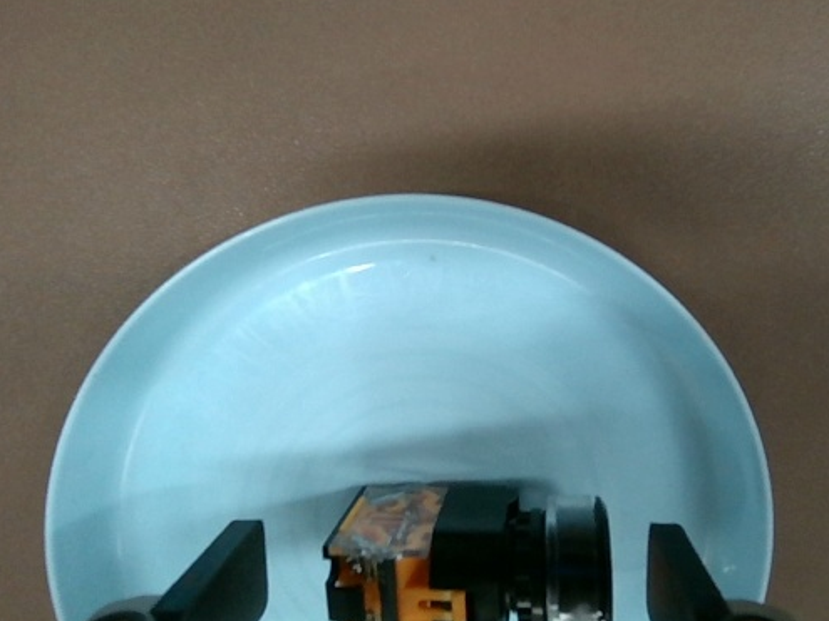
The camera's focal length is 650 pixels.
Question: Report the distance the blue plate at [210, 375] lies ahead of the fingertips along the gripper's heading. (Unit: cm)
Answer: 0.7 cm

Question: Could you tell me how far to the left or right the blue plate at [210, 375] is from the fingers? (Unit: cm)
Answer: 6.4 cm left

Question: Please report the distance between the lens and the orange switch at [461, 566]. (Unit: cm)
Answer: 14.8 cm

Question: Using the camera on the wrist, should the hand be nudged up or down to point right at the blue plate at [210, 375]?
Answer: up

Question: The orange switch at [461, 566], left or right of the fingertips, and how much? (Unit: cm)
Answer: 0.2 cm right

